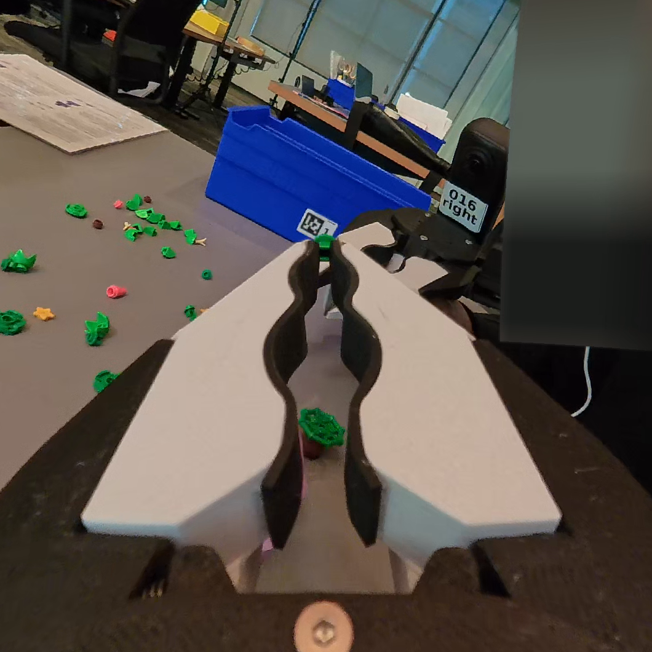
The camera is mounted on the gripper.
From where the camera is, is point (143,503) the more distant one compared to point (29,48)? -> Nope
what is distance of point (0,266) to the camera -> 297 millimetres
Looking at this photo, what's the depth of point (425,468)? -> 73 millimetres
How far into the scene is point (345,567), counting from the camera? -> 241 millimetres
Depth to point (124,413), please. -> 81 millimetres
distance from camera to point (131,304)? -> 331 millimetres
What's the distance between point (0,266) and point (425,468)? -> 312 millimetres
